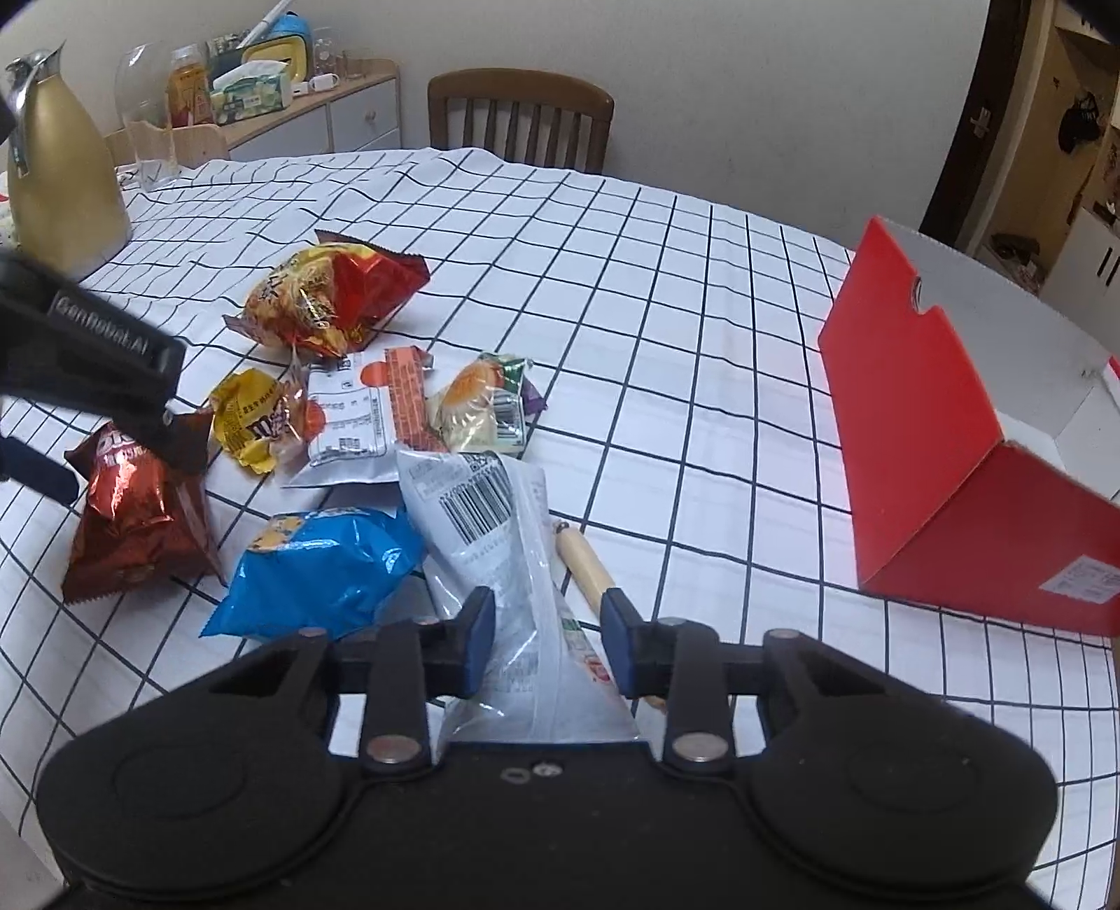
(1) distance camera the black grid
Solution: 33.2 cm
(2) distance camera the barcode at (480, 503)
Solution: 19.0 cm
(3) distance camera the blue foil bag
Solution: 15.9 cm
(4) distance camera the red cardboard box
Solution: 14.4 cm
(5) Could you tell me whether the barcode at (480, 503) would fit into a gap 3.9 cm wide? (yes/no)
Solution: yes
